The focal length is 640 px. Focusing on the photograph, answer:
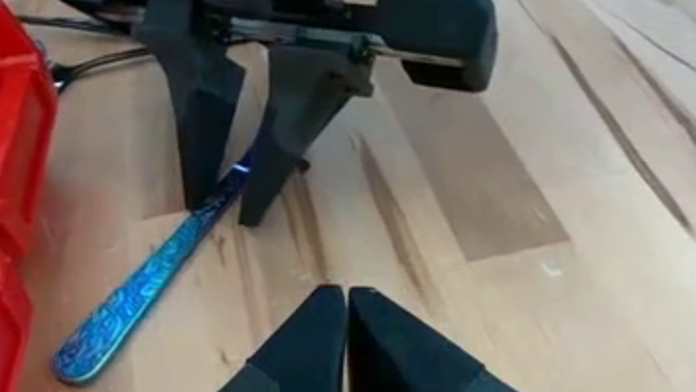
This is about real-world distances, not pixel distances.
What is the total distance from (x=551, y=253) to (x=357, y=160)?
0.305 feet

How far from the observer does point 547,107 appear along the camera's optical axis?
1.053 ft

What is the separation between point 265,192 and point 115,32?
0.183m

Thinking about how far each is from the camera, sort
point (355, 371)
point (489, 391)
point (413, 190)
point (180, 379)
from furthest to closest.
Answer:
point (413, 190)
point (180, 379)
point (355, 371)
point (489, 391)

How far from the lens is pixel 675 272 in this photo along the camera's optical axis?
0.832 feet

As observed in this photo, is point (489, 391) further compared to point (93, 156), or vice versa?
point (93, 156)

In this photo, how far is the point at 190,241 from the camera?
10.29 inches

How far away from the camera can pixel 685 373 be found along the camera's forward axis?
226 millimetres

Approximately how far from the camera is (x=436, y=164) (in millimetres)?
295

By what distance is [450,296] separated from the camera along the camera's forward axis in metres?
0.246

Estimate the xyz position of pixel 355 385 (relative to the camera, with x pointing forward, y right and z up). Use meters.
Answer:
(0.091, 0.001, -0.027)

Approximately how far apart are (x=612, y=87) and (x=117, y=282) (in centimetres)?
25.4

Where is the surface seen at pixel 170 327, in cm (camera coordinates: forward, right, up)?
(23.6, -6.8, -5.0)

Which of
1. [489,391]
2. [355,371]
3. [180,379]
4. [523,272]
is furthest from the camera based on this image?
[523,272]

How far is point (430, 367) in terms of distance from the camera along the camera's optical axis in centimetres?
7.5

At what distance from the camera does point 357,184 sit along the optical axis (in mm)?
287

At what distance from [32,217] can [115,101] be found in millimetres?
105

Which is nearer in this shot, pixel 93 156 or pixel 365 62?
pixel 365 62

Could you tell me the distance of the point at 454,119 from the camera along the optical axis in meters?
0.316

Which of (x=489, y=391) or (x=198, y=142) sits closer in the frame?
(x=489, y=391)

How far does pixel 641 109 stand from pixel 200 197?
21.3 centimetres

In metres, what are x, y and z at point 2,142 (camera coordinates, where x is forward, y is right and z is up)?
(0.231, -0.132, 0.020)

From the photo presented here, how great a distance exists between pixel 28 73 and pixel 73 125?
5.8cm
